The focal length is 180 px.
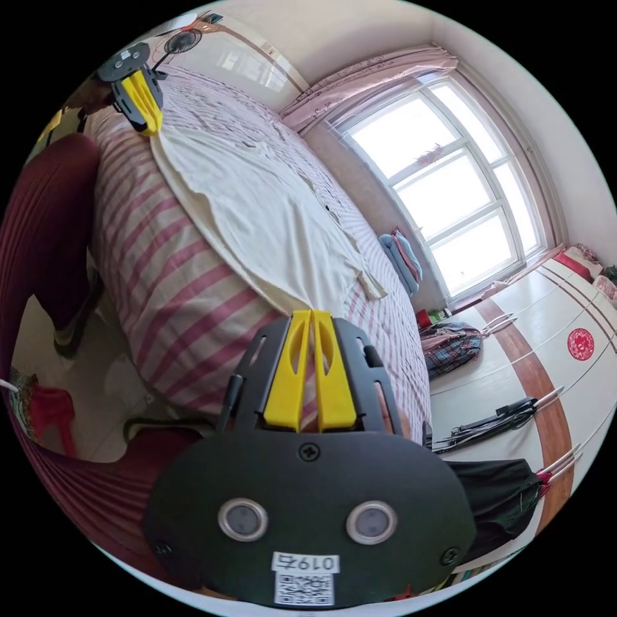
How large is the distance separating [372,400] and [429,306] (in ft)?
8.466

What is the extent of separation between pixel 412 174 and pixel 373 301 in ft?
7.194

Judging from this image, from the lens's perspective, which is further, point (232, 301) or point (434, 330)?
point (434, 330)

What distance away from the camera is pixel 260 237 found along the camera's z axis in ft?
0.825

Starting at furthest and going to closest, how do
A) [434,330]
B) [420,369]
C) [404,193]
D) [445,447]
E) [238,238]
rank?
[404,193], [434,330], [445,447], [420,369], [238,238]

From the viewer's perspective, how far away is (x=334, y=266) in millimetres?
429

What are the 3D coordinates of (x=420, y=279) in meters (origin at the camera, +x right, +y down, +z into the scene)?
(1.096, -0.320, 1.575)

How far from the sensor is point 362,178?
1.666 metres

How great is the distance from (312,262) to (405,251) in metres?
1.538

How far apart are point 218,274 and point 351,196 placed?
2142mm

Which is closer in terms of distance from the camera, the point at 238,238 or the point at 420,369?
the point at 238,238

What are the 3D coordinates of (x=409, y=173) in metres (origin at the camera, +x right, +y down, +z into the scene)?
(1.213, -1.674, 1.606)

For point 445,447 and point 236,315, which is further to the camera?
point 445,447

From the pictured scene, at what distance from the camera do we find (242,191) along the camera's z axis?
0.267 m

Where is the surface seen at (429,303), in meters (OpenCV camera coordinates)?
(1.588, -0.124, 2.086)

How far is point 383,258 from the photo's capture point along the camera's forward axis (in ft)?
4.064

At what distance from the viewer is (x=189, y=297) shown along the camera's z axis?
15.7 centimetres

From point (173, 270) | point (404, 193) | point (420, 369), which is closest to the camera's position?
point (173, 270)

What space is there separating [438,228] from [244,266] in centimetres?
254.7

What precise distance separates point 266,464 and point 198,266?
18.4cm

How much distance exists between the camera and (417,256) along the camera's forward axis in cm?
189.2

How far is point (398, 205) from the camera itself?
5.618 feet

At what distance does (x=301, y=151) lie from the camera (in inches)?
41.71
